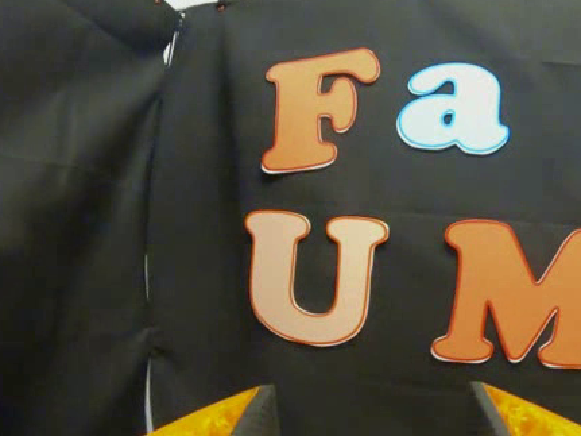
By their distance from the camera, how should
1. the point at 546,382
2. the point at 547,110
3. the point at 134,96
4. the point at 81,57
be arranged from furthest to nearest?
the point at 134,96
the point at 81,57
the point at 547,110
the point at 546,382

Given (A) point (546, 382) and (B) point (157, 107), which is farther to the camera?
(B) point (157, 107)

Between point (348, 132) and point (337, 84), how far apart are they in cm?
14.4

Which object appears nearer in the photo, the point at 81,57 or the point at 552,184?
the point at 552,184

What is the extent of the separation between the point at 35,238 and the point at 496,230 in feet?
2.921

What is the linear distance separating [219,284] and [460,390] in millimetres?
614

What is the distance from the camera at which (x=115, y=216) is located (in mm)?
983

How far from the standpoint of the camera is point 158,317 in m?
1.066

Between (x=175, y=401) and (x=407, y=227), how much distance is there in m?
0.790

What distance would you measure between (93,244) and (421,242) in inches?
28.09

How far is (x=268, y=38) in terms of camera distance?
3.478 ft

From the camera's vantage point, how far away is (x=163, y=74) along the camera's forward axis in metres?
1.150

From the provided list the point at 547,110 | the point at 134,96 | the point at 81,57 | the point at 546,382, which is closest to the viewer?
the point at 546,382

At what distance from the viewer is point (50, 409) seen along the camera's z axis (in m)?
0.740

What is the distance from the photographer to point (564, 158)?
27.46 inches

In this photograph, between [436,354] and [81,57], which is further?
[81,57]

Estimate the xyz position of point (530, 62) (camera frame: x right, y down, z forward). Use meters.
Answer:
(0.495, -0.381, 0.756)

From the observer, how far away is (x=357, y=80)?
36.70 inches

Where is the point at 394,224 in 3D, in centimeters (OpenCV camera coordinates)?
(20.5, 1.5, 83.5)

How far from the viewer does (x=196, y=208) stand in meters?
1.064

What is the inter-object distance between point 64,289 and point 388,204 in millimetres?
717

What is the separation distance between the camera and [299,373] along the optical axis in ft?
2.898

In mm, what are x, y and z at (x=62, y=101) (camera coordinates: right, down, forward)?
(-506, -278, 818)
